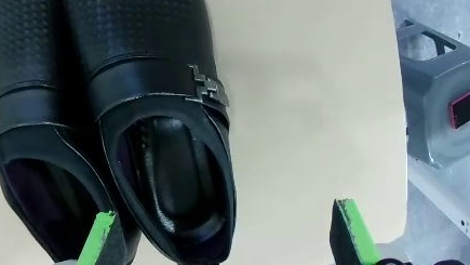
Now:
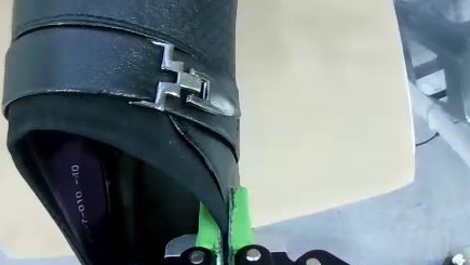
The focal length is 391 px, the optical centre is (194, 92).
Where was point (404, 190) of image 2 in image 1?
hidden
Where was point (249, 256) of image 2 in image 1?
on the gripper
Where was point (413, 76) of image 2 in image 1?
hidden
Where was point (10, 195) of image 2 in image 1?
out of view
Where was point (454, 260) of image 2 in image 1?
out of view
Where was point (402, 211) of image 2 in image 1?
hidden
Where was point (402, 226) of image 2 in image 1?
out of view
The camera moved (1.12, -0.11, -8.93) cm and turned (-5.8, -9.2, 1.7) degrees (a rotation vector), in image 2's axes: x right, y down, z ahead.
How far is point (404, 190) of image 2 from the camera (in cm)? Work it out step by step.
In image 1: hidden, so can't triangulate
Estimated depth ≈ 139.1 cm
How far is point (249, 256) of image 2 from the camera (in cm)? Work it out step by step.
In image 1: it moves with the camera, so can't triangulate
Estimated depth ≈ 9.9 cm
